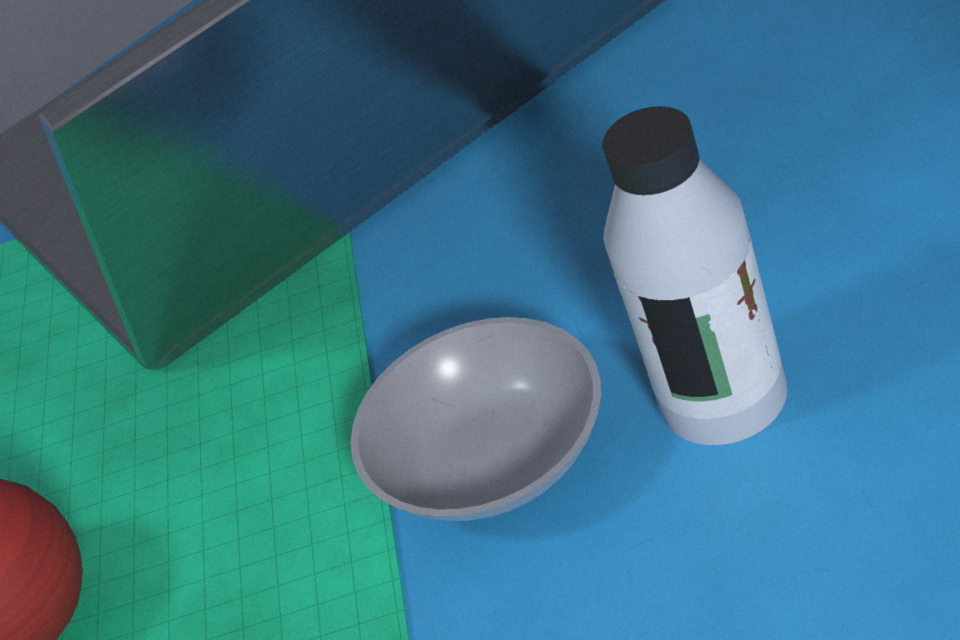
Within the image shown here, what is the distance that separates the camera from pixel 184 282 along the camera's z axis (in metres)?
0.684

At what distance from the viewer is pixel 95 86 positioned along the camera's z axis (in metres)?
0.532

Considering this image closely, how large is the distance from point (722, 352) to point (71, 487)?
0.954 ft

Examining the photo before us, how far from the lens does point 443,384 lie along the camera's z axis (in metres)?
0.659

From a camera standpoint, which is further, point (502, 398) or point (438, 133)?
point (438, 133)

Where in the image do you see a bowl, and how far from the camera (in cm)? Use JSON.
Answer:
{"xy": [477, 419], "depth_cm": 65.2}

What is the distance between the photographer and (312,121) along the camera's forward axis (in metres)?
0.652

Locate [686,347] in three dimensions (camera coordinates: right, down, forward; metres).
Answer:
(0.072, 0.010, 0.576)

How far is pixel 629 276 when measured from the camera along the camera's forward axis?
562 millimetres

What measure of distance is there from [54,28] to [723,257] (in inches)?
84.92

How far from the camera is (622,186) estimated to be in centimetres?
54.4

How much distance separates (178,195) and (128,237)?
0.080ft

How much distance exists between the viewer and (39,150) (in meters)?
0.874

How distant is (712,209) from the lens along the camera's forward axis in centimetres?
54.9

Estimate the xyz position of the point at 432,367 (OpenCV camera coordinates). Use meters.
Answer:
(-0.019, 0.019, 0.659)

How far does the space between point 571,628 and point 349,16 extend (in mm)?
236

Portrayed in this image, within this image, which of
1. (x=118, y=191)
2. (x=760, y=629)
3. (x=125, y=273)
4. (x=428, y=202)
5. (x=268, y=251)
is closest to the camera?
(x=760, y=629)

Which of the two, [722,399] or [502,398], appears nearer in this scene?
[722,399]
